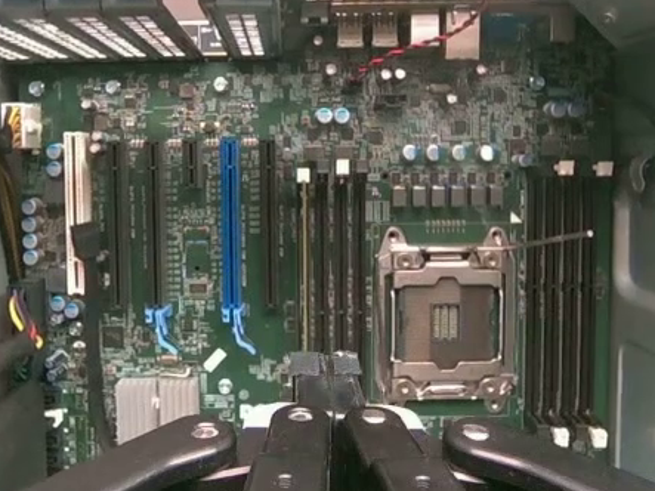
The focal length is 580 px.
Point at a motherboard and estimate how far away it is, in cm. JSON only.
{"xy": [293, 203], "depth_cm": 31.7}
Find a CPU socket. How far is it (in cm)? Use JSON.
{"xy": [444, 317], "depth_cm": 31.7}
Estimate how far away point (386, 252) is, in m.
0.317
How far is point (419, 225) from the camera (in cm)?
31.7
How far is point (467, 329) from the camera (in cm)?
31.7
